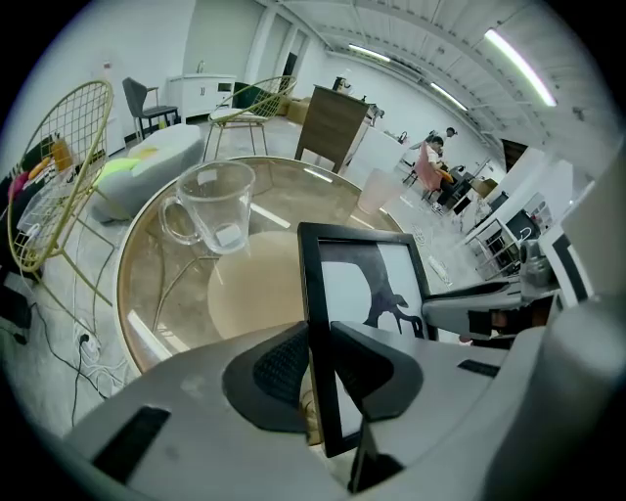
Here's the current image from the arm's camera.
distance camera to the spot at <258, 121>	57.0cm
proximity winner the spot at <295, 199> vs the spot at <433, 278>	The spot at <295, 199>
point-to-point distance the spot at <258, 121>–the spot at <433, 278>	159.6cm
